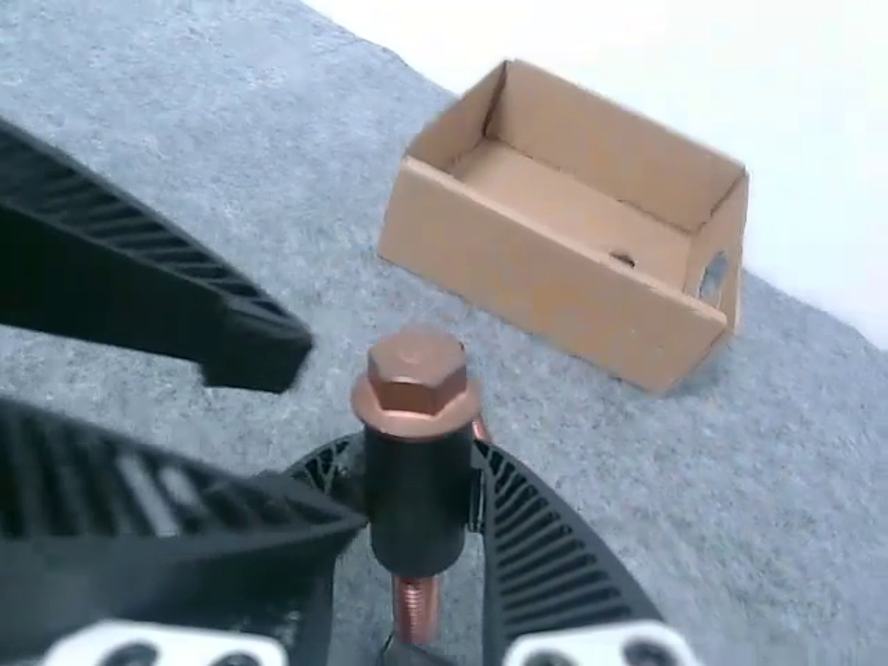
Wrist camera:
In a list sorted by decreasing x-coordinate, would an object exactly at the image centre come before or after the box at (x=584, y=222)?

After.

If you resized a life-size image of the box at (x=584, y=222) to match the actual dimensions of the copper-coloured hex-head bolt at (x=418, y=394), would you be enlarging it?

No.

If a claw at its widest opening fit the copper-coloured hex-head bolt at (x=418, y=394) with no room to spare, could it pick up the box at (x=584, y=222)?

No.

